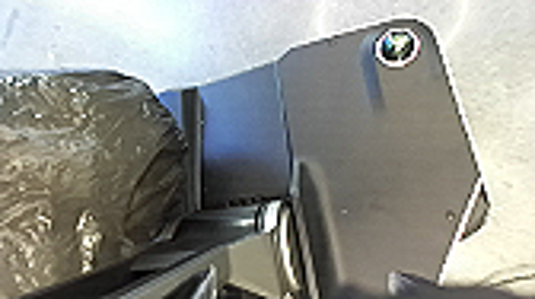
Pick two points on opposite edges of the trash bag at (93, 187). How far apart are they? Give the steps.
True span ≈ 20.2 cm
Edges: (93, 71), (93, 268)
Apparent span = 268 − 71 = 197 px
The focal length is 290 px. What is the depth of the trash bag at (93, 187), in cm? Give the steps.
Depth = focal length × true span ÷ apparent span = 290 × 20.2 ÷ 197 = 29.7 cm
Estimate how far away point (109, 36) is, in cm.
97.2
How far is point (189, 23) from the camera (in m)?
0.862
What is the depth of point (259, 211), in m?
0.371
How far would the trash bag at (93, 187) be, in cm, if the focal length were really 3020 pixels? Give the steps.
Depth = focal length × true span ÷ apparent span = 3020 × 20.2 ÷ 197 = 309.7 cm
